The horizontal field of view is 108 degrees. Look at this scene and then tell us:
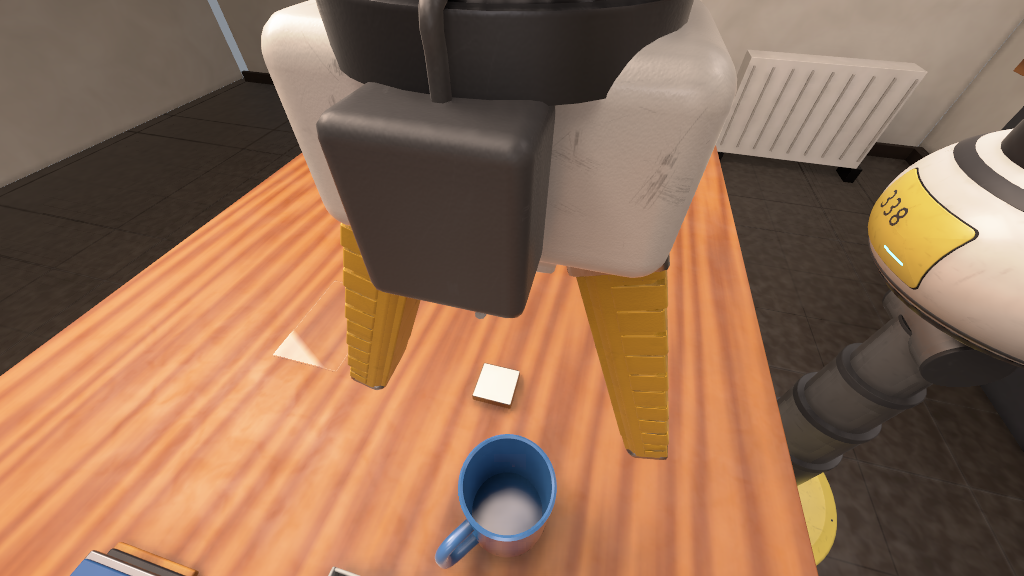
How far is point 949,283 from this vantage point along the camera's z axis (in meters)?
0.41

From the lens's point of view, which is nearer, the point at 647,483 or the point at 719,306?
the point at 647,483

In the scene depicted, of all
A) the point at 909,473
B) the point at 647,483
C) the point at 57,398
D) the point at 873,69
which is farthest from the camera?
the point at 873,69

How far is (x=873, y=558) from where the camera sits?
111.0 cm

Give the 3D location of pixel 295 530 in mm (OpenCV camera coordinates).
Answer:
(-217, 243, 377)

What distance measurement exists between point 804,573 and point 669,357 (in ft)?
0.81

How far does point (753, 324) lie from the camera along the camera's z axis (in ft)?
1.85

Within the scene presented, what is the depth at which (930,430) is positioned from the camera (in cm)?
137.8

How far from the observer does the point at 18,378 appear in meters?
0.49

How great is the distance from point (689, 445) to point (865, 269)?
2.26 m

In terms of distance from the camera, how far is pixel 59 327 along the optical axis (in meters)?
1.65

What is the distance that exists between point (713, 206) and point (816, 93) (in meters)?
2.27

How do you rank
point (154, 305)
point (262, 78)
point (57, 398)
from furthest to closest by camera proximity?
point (262, 78) > point (154, 305) > point (57, 398)

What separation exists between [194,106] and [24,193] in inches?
55.24

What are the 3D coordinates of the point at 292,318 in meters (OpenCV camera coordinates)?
(-0.327, 0.045, 0.561)

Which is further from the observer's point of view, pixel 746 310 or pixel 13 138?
pixel 13 138

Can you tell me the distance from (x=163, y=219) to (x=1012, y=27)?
16.870 feet

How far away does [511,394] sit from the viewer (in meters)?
0.47

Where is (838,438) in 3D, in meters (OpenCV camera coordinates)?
(0.602, 0.277, 0.694)

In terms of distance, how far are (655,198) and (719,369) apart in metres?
0.52

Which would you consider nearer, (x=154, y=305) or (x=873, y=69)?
(x=154, y=305)

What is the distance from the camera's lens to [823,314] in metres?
1.75

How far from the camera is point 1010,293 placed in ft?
1.22
